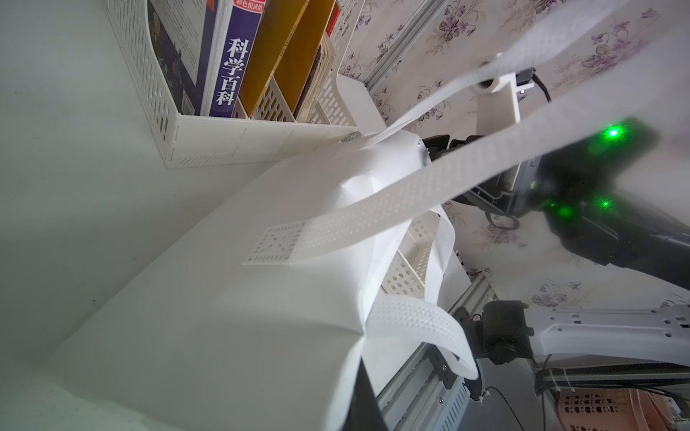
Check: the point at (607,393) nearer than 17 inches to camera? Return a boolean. false
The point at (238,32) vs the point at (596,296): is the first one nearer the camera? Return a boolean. true
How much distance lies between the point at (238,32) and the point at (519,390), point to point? 34.2 inches
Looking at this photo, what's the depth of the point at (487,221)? I'd say 29.5 inches.
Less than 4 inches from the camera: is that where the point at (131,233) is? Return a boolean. false
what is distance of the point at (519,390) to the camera Looks like 23.6 inches.
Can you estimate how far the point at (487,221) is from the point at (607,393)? About 19.0 inches.
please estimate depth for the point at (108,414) About 7.8 inches from the camera.
